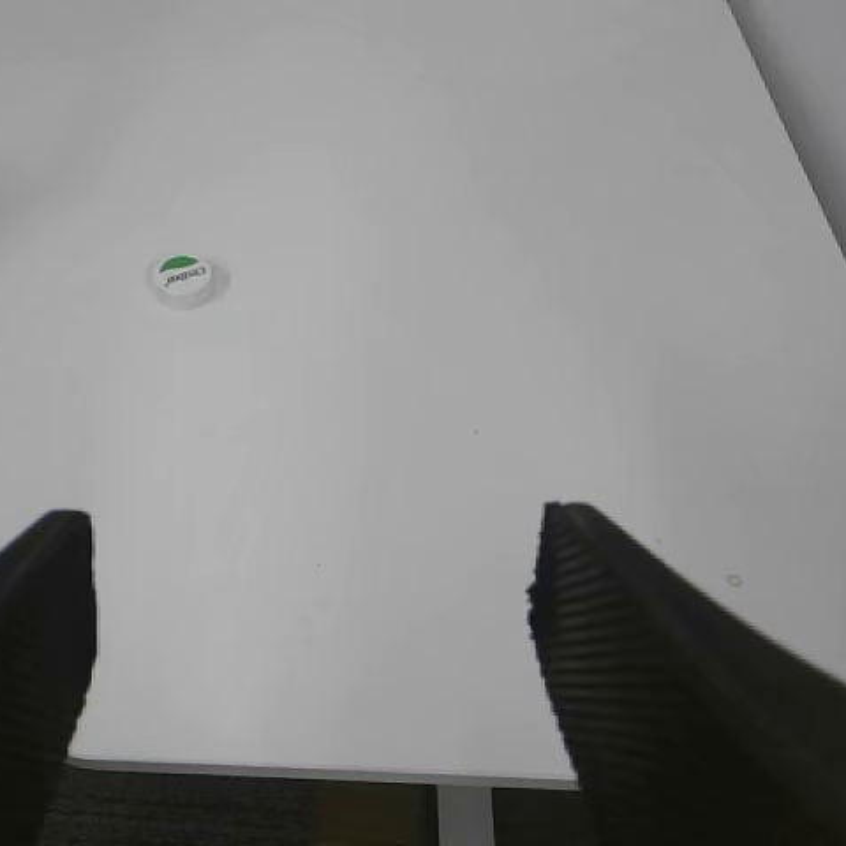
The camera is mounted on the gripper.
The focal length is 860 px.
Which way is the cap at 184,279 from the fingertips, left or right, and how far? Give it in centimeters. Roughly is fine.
left by 7 centimeters
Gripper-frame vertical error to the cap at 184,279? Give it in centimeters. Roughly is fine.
down by 6 centimeters
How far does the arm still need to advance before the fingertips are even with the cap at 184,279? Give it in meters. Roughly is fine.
0.34 meters
